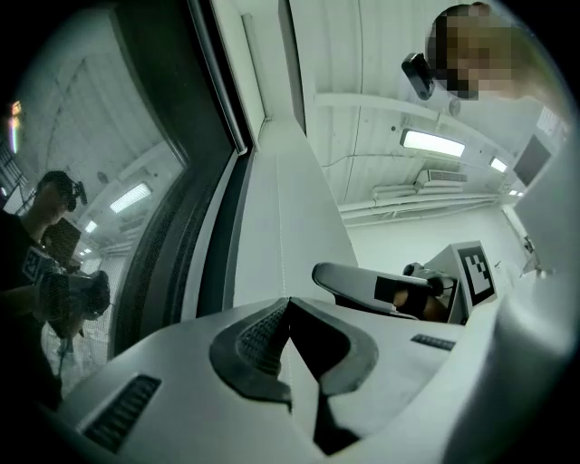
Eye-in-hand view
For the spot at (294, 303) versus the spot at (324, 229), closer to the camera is the spot at (294, 303).
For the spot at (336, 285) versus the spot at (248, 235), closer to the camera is the spot at (336, 285).
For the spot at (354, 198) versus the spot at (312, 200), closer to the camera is the spot at (312, 200).
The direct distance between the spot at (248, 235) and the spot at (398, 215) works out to two hundred fifty-eight centimetres.
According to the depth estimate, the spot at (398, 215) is one hundred ninety-eight centimetres from the camera.
